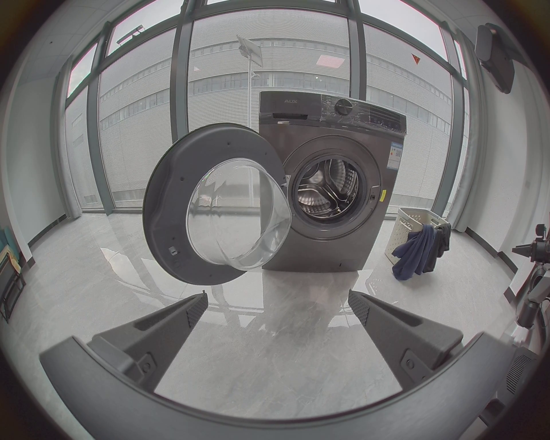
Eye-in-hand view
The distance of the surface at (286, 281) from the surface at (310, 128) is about 72.2 cm.
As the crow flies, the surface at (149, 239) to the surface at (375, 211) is 80.8 cm.
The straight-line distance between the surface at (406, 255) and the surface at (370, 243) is 29.4 cm.
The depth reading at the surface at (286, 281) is 76.6 cm.
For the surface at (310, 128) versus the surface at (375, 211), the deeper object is the surface at (375, 211).
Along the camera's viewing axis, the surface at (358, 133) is 45.9 cm out.
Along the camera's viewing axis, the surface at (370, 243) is 69.1 cm out.
